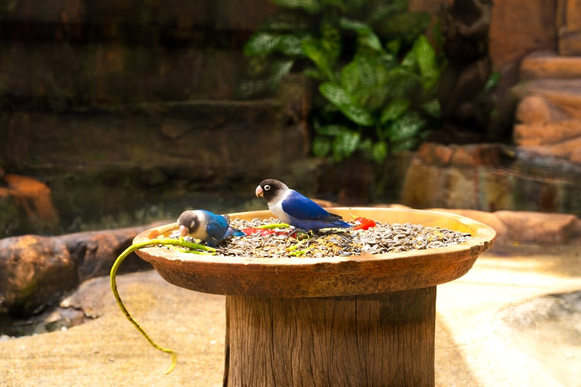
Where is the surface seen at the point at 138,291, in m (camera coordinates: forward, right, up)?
(3.95, -1.13, -0.72)

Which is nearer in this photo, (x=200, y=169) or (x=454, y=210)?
(x=454, y=210)

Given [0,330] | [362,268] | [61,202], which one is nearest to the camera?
[362,268]

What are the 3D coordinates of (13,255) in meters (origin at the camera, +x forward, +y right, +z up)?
(3.57, -1.85, -0.42)

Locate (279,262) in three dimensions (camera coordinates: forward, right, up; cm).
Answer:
(157, -3, -20)

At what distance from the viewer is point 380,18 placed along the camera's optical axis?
7.82 meters

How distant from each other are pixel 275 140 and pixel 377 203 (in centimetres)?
170

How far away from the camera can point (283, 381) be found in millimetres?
1795

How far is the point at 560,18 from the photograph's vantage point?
7098 mm

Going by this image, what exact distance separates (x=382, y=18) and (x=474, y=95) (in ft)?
5.84

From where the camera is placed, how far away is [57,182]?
6.86 m

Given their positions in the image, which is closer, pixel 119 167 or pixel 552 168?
pixel 552 168

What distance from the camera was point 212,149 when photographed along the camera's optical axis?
7.59 m

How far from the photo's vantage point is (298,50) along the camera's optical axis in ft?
25.5

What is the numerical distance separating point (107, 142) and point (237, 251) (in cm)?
586

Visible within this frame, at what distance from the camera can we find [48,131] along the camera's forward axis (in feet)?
22.9

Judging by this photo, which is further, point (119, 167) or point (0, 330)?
point (119, 167)

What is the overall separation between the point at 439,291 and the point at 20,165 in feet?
18.3

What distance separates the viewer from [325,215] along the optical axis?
204 centimetres

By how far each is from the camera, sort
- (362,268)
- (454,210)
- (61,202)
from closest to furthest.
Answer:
1. (362,268)
2. (454,210)
3. (61,202)

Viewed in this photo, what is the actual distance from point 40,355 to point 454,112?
616 cm

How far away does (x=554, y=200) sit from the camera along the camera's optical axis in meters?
5.79

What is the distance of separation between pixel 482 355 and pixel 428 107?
5228 millimetres
